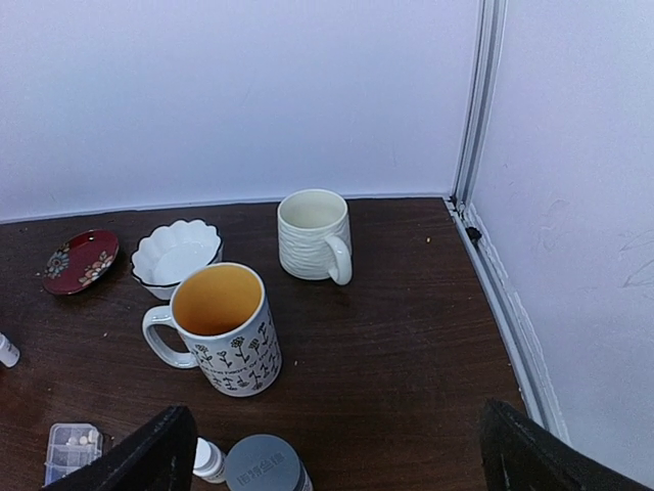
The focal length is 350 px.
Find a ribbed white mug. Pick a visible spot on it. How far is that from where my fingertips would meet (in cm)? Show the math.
Where the fingertips would meet: pixel (337, 428), depth ~ 9.2 cm
Ribbed white mug: pixel (312, 215), depth ~ 47.3 cm
Ahead = object depth - fingertip depth = 47.3 - 9.2 = 38.1 cm
Right of the fingertips ~ -2.9 cm
Down from the fingertips ~ -9.2 cm
Total distance = sqrt(ahead**2 + right**2 + down**2) = sqrt(38.1**2 + (-2.9)**2 + (-9.2)**2) = 39.3 cm
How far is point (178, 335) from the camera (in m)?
0.395
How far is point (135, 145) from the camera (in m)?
0.552
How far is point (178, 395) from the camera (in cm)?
33.4
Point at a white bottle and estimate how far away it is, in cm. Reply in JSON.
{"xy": [209, 457], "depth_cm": 23.5}
